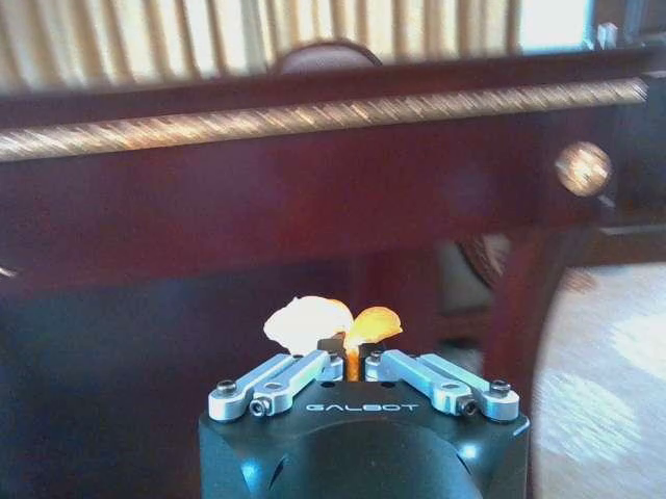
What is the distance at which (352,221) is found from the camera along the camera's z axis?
1.200 feet

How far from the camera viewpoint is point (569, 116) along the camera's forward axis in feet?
1.152

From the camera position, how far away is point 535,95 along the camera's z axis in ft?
1.126

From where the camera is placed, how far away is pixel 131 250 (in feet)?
1.138

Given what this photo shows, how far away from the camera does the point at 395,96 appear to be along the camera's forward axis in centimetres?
34.1

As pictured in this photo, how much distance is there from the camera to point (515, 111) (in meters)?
0.345

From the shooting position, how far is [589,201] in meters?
0.387
